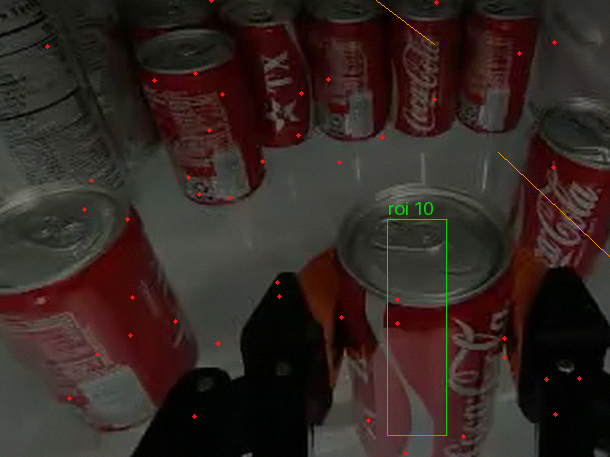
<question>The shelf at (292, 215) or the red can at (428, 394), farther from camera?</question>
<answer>When the shelf at (292, 215) and the red can at (428, 394) are compared by camera distance, the farther is the shelf.</answer>
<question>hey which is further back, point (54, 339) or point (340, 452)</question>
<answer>Ranking point (54, 339) and point (340, 452) by depth, the farther comes out as point (340, 452).</answer>
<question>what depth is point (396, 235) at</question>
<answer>Looking through the camera, point (396, 235) is about 12.9 centimeters away.</answer>
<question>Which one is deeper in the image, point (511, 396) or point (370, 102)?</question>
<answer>Of point (370, 102) and point (511, 396), the one with the larger depth is point (370, 102).</answer>
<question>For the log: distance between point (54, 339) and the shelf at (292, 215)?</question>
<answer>The segment joining point (54, 339) and the shelf at (292, 215) has a length of 17.1 centimeters.</answer>
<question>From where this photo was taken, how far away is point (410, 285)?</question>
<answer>Point (410, 285) appears at a camera distance of 11.6 centimeters.</answer>
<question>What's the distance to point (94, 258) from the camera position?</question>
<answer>Seen from the camera, point (94, 258) lies at a depth of 19.0 centimeters.</answer>
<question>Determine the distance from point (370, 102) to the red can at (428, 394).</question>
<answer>The Euclidean distance from point (370, 102) to the red can at (428, 394) measures 26.7 centimeters.</answer>
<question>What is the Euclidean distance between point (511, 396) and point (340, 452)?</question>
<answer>Point (511, 396) and point (340, 452) sit about 8.7 centimeters from each other.</answer>
